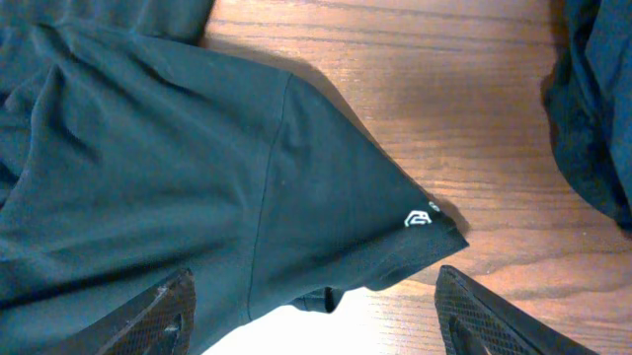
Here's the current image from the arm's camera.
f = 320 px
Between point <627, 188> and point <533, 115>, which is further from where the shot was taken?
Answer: point <533, 115>
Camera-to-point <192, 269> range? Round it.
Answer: About 25 centimetres from the camera.
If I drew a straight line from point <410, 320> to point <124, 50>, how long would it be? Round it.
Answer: Estimated: 33 centimetres.
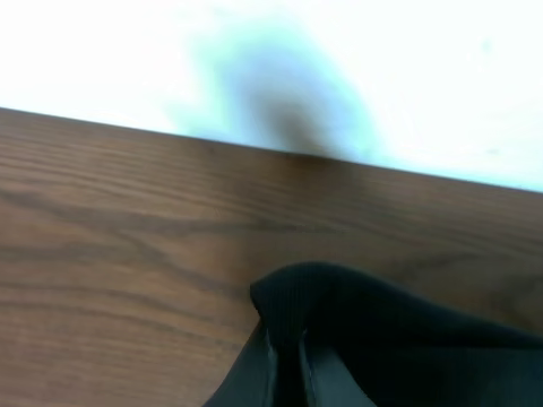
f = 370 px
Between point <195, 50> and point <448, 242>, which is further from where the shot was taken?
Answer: point <448, 242>
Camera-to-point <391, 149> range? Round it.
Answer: About 30 centimetres from the camera.
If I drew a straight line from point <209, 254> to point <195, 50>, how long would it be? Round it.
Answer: Estimated: 15 centimetres.
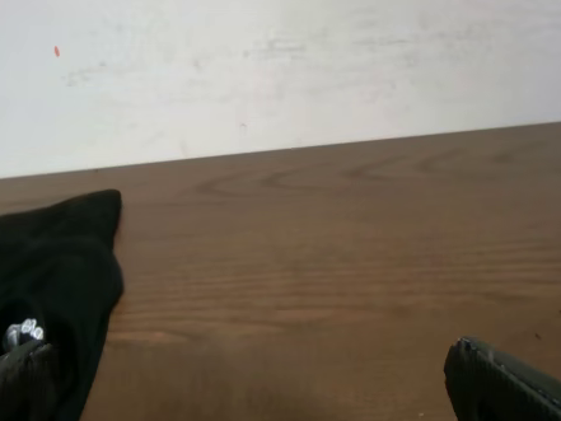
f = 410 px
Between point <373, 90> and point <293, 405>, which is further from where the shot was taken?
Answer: point <373, 90>
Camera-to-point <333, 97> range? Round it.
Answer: About 60 centimetres from the camera.
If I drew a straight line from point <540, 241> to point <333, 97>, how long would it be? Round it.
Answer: Estimated: 32 centimetres.
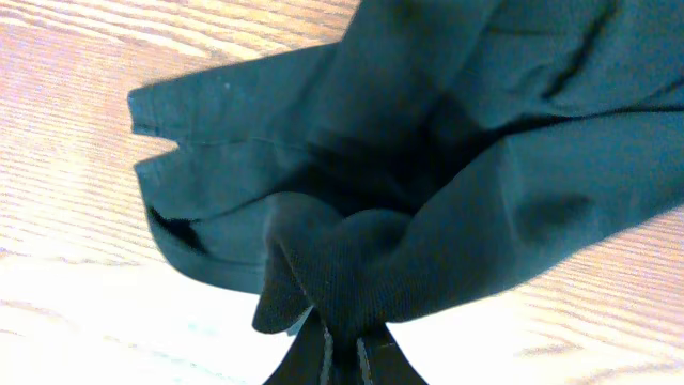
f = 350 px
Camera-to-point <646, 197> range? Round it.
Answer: About 27 centimetres from the camera.
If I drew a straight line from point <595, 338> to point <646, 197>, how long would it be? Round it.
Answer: Estimated: 12 centimetres.
